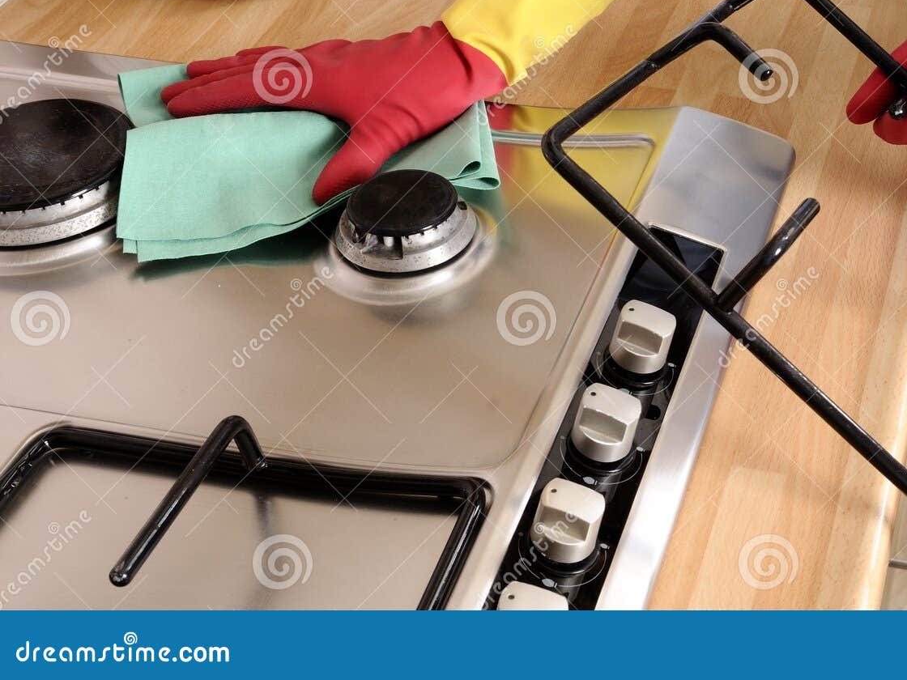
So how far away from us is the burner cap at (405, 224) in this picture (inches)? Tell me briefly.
Depth: 36.1 inches.
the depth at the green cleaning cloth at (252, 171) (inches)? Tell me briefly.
Approximately 37.2 inches.
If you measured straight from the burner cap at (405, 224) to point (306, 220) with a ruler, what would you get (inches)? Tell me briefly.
Best guess: 2.5 inches.
